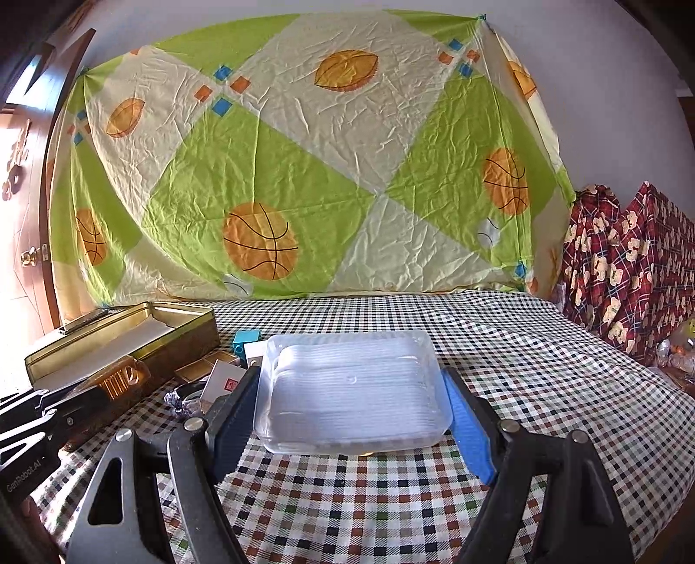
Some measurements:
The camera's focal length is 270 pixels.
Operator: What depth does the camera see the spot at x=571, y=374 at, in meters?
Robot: Approx. 0.227 m
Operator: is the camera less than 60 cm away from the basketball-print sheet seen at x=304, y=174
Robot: Yes
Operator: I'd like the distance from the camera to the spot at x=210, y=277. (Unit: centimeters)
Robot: Approx. 53.1 cm
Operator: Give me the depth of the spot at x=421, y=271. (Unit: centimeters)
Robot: Approx. 54.0 cm
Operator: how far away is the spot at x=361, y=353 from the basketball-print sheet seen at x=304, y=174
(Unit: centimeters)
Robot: Approx. 45.1 cm
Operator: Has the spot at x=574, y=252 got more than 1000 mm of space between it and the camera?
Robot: No
